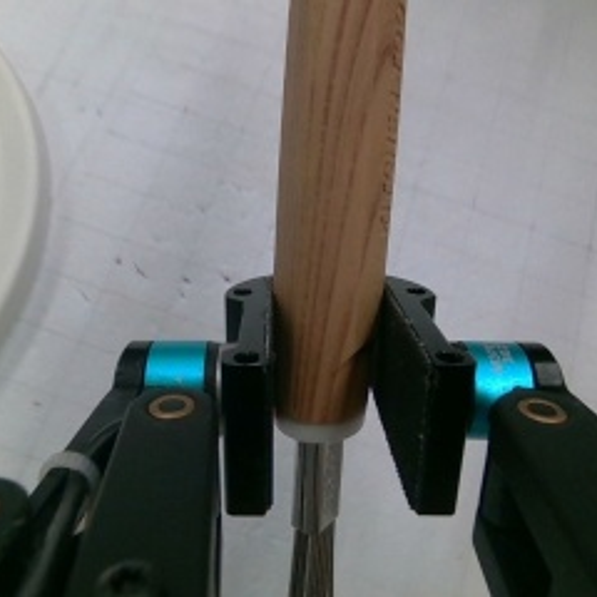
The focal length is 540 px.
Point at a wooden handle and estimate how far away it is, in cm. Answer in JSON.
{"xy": [344, 31], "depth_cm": 7.9}
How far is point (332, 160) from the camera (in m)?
0.08
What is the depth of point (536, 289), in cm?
20.3
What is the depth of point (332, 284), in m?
0.09
